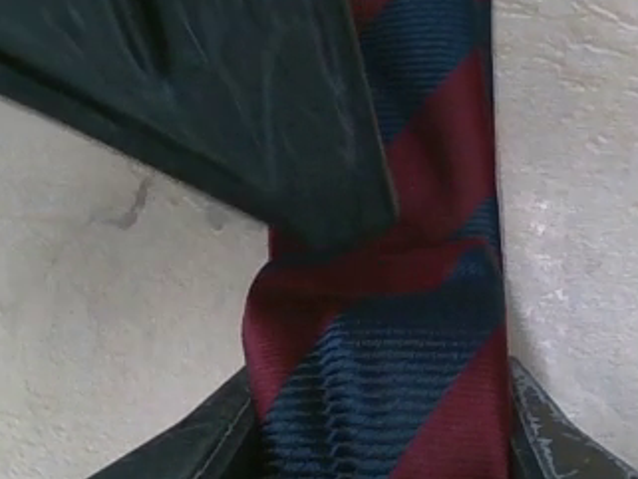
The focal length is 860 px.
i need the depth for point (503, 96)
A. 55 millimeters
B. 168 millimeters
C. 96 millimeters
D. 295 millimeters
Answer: B.
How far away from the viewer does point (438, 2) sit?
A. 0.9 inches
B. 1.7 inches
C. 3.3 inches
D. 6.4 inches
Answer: D.
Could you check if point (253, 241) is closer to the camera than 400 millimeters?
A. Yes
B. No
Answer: A.
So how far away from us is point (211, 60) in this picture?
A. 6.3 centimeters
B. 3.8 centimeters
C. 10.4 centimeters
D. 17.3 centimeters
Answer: C.
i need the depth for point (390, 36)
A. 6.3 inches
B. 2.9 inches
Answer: A.
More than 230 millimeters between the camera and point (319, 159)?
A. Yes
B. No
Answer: B.
